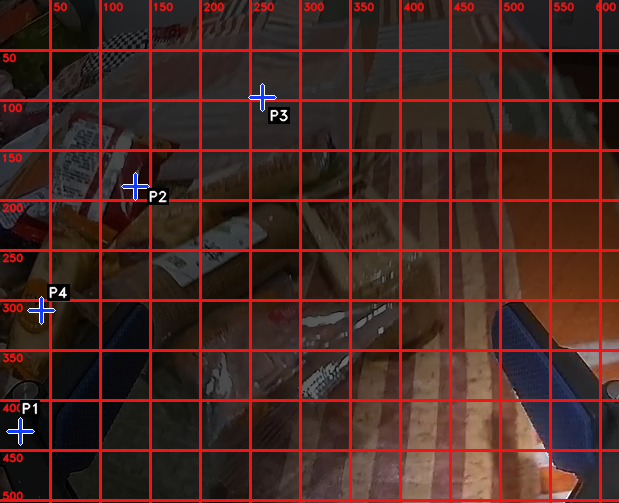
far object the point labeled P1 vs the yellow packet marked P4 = The yellow packet marked P4
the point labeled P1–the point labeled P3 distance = 233 millimetres
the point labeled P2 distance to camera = 248 millimetres
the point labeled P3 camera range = 245 millimetres
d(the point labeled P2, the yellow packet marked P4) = 105 millimetres
